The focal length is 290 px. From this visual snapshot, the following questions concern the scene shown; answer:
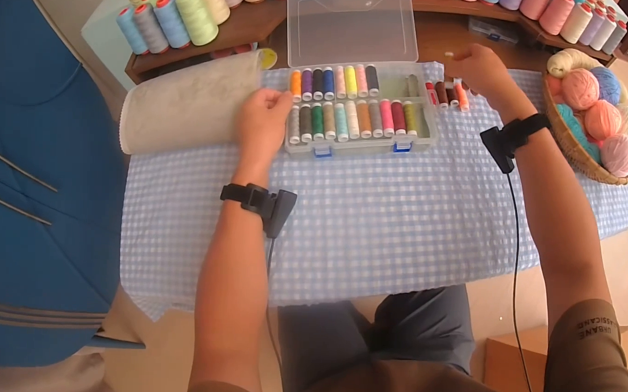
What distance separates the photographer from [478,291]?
983 millimetres

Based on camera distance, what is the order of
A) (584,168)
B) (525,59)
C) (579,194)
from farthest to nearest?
(525,59) > (584,168) > (579,194)

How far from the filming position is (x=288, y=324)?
668 millimetres

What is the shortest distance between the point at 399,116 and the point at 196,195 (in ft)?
1.152

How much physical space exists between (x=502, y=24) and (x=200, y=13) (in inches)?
28.63

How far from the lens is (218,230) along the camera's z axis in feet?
1.172

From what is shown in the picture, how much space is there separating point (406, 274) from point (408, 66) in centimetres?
37.3

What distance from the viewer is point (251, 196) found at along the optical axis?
1.184 ft

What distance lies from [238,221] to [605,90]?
696 millimetres

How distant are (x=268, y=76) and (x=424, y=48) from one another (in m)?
0.320

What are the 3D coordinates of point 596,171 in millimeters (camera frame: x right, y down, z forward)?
(488, -37, 313)

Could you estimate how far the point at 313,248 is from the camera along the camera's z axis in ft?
1.342

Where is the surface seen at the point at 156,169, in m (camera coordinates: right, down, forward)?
(-0.299, -0.047, 0.479)

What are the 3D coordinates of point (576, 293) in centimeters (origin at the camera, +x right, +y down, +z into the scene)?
(28.0, 11.5, 19.8)

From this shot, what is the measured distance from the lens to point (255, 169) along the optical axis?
368 mm

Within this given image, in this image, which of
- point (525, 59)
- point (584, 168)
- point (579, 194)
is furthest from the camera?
point (525, 59)

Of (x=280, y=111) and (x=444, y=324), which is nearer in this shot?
(x=280, y=111)

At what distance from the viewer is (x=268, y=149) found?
384mm

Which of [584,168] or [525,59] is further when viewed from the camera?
[525,59]

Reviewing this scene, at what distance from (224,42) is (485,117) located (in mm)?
498

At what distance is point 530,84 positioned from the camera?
1.496 ft

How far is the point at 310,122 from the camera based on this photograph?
418 mm

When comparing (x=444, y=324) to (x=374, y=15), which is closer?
(x=374, y=15)
